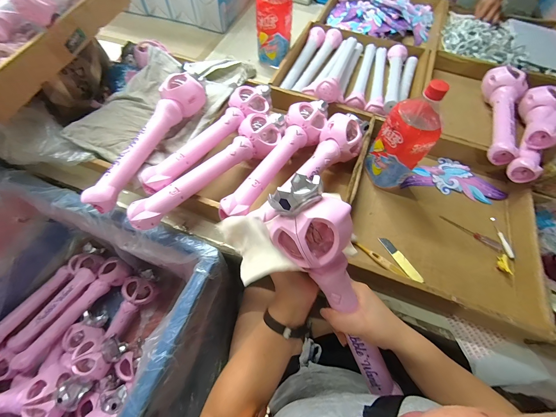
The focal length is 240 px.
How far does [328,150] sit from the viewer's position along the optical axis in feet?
1.581

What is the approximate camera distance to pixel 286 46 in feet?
2.239

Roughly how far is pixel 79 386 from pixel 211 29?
1.082 meters

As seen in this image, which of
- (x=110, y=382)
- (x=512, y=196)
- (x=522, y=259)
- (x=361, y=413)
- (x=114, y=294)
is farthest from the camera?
(x=114, y=294)

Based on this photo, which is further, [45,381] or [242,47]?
[242,47]

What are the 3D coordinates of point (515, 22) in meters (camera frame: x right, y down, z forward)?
(0.793, -0.620, 0.805)

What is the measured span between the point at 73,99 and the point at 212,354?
67.0 centimetres

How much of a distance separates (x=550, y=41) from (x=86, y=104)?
1.361 m

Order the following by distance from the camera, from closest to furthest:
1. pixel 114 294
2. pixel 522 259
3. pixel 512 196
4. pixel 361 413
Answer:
pixel 361 413 → pixel 522 259 → pixel 512 196 → pixel 114 294

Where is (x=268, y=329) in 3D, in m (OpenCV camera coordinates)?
(-0.012, 0.155, 0.311)

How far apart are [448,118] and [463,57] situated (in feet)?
0.546

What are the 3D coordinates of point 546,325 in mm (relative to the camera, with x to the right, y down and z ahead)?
(409, 179, 369)

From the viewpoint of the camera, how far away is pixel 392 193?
0.538m

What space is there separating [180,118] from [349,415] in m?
0.579

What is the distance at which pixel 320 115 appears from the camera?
548mm

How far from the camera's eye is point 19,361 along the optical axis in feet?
2.068

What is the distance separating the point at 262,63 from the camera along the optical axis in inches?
29.55

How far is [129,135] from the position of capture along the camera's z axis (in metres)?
0.519

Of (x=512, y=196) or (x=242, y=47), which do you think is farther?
(x=242, y=47)

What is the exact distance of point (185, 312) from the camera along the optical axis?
387 mm

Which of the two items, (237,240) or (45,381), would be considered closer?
(237,240)

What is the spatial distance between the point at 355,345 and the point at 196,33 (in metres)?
0.986

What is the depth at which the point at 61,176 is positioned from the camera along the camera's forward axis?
1.733 ft
